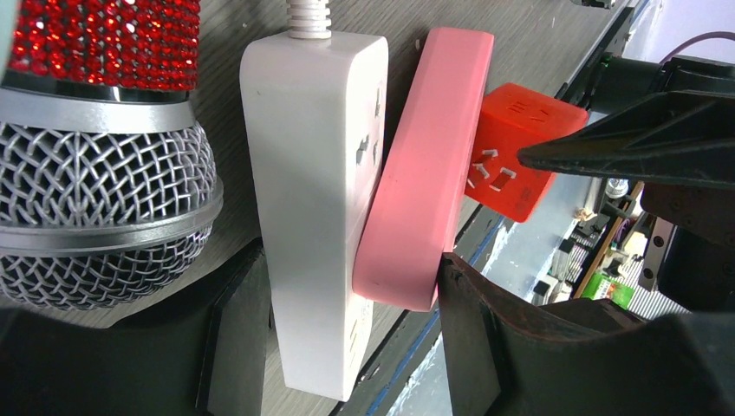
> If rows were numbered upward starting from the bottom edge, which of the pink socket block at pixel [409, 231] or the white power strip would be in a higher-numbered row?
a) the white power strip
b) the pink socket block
a
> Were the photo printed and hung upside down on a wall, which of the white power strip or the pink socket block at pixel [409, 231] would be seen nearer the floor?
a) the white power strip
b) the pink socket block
a
